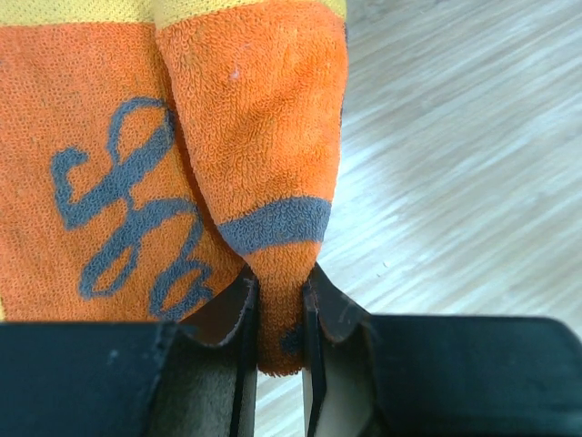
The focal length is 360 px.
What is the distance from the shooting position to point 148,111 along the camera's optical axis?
0.122m

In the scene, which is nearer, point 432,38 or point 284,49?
point 284,49

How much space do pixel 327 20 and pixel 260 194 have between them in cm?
6.2

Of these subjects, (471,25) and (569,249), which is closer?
(471,25)

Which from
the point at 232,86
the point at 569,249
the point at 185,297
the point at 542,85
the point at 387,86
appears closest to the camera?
the point at 232,86

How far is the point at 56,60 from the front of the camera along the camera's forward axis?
0.114 metres

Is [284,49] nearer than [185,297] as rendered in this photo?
Yes

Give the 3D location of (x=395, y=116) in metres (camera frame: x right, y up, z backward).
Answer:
(0.046, 0.047, -0.160)

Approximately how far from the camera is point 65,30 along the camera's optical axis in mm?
113

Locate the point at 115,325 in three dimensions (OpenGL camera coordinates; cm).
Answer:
(-1.7, -1.0, -3.4)

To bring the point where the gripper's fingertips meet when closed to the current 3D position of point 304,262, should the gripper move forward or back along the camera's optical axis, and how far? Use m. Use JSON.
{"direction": "back", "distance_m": 0.037}

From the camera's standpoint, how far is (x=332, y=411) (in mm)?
61

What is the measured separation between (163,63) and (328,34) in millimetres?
57

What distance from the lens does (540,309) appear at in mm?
201

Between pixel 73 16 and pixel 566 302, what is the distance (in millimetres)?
272

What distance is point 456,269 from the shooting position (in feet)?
0.599

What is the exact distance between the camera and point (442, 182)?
0.172 meters

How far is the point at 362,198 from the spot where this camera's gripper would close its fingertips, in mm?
47

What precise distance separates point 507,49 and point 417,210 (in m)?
0.088

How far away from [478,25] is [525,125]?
2.16 inches

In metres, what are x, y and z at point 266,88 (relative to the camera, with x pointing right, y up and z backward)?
(-0.008, 0.040, -0.110)

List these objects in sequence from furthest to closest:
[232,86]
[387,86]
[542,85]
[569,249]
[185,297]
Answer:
[569,249] → [542,85] → [387,86] → [185,297] → [232,86]

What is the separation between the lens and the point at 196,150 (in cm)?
11.3

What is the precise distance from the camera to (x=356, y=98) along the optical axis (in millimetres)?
155

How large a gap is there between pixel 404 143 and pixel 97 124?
125 millimetres

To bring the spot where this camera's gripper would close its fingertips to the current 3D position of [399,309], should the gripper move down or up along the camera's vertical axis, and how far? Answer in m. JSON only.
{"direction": "down", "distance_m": 0.026}

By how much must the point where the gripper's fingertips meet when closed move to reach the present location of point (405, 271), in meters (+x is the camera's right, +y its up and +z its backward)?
(0.059, -0.007, -0.026)
